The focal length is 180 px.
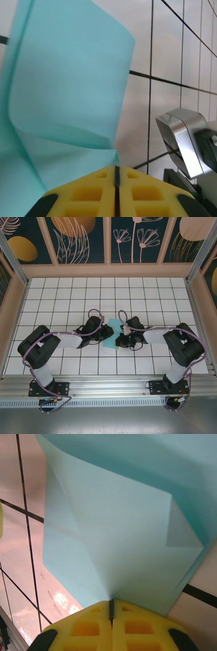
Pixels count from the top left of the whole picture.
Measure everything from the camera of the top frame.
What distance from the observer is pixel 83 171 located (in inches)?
5.37

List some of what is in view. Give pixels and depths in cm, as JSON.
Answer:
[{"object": "paper", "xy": [69, 86], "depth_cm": 12.4}]

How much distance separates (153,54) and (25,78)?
6.12 inches

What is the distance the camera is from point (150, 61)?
8.12 inches

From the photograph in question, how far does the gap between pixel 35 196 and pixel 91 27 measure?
12.3 centimetres

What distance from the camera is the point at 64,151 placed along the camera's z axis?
4.84 inches

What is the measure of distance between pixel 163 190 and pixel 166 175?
11.6 centimetres

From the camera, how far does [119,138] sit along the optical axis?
0.554 ft

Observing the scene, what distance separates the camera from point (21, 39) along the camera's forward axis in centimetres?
10.0

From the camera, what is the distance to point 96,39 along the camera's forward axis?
0.141m

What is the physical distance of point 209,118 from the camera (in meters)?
0.434

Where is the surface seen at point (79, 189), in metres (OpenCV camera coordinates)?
(-0.011, 0.032, 0.071)

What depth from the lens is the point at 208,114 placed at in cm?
42.3

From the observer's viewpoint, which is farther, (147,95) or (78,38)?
(147,95)

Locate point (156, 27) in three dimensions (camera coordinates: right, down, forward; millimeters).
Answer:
(58, -98, 214)

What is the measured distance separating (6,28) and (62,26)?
0.035 metres

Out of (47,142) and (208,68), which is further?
(208,68)

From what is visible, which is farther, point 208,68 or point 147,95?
point 208,68
